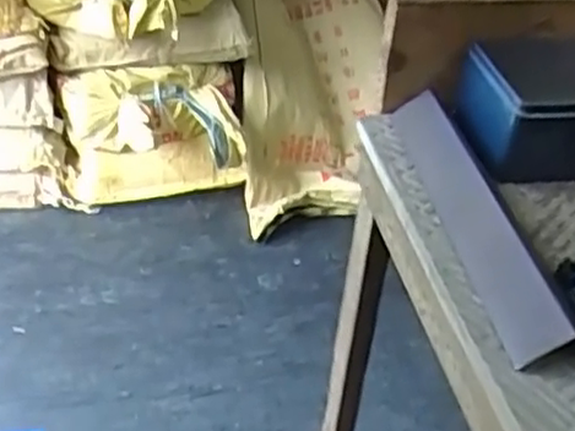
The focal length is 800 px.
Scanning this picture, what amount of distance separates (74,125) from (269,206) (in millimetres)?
474

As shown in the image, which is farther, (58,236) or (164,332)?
(58,236)

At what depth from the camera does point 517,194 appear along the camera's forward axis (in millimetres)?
552

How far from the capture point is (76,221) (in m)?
1.83

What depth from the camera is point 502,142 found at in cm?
55.0

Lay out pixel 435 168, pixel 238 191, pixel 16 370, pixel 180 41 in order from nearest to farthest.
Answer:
pixel 435 168, pixel 16 370, pixel 180 41, pixel 238 191

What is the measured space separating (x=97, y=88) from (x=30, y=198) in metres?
0.30

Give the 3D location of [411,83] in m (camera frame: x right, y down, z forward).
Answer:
(0.092, -0.099, 0.599)

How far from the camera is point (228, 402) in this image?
4.618ft

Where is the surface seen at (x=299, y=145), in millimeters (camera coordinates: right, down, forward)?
(30, -175, 1980)

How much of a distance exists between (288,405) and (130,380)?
29.4cm

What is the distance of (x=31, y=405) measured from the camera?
137.9 cm

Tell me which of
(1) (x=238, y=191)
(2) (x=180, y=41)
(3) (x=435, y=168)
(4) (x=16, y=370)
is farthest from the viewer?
(1) (x=238, y=191)

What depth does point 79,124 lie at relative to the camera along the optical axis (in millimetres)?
1758

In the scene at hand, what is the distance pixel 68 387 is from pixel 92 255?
36.2 centimetres

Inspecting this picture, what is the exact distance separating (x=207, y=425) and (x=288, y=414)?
0.15 metres

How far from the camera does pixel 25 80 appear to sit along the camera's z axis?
1.63 metres

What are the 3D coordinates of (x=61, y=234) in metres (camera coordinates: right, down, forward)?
(-0.501, 0.042, 1.747)

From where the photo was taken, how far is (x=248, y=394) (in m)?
1.47

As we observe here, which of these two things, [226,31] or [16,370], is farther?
[226,31]

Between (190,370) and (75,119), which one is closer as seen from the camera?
(190,370)

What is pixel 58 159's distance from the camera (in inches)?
69.62

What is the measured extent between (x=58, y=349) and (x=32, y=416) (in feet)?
0.57
